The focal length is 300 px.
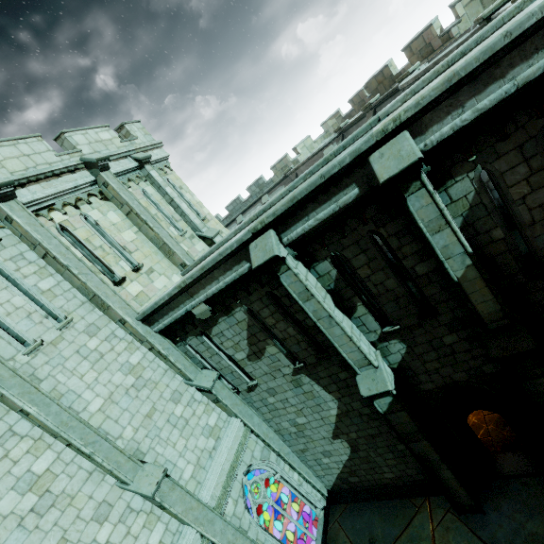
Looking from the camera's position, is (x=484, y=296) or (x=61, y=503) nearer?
(x=484, y=296)

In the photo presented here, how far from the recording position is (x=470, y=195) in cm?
560

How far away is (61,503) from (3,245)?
21.9 ft

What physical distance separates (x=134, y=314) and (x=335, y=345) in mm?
6362

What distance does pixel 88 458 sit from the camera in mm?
7376

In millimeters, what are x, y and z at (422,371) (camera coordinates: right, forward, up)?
(4050, 7896, -2671)

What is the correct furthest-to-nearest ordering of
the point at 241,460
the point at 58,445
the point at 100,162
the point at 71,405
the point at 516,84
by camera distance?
the point at 100,162
the point at 241,460
the point at 71,405
the point at 58,445
the point at 516,84

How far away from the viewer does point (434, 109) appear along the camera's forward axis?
4940 millimetres

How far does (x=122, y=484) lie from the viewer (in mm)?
7538

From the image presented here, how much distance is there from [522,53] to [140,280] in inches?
449

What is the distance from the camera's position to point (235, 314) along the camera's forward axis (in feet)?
29.2

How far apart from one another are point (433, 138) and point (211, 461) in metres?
10.4

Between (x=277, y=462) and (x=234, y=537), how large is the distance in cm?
290

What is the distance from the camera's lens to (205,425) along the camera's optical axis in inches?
389

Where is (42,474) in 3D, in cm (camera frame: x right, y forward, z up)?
(-505, 683, -449)

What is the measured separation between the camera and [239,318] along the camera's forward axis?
893 cm

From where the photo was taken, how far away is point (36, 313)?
834 centimetres

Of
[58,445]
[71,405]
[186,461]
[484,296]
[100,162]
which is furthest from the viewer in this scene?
[100,162]

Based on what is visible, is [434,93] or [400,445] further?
[400,445]

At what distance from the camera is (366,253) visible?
22.2ft

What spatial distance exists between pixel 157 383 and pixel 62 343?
9.36ft

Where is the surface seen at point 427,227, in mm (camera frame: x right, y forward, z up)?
(2976, 5666, 854)

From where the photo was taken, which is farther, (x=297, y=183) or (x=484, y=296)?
(x=297, y=183)
